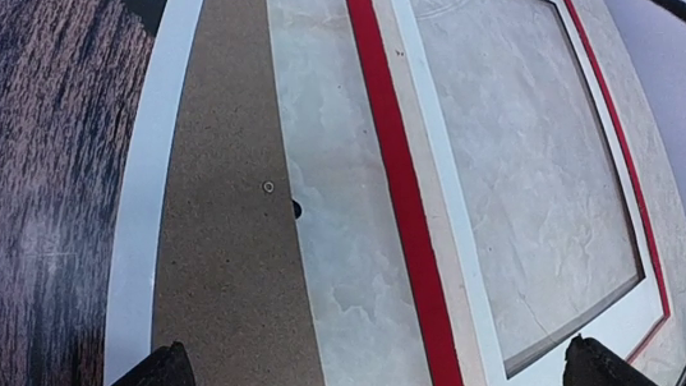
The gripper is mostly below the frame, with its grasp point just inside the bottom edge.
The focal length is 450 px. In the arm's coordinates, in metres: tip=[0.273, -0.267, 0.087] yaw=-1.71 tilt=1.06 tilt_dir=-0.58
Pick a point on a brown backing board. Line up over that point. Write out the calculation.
Brown backing board: pixel (231, 299)
Where the gripper would land: (252, 364)
Offset right in the image: about -0.008 m
Offset up in the image: about 0.024 m
Image right, in the arm's axes = (cos(yaw), sin(yaw)) = (cos(-1.71), sin(-1.71)) = (-0.139, -0.990)
Image up, in the arm's axes = (-sin(yaw), cos(yaw)) = (0.990, -0.139)
Move = offset right * image right + offset up * image up = -0.008 * (-0.139, -0.990) + 0.024 * (0.990, -0.139) = (0.025, 0.005) m
Target = tip + move = (0.273, -0.267) + (0.025, 0.005) = (0.298, -0.262) m
Distance to move = sqrt(0.025^2 + 0.005^2) = 0.025 m
Lined up to begin with (within 0.02 m)? 0.025 >= 0.02, so no
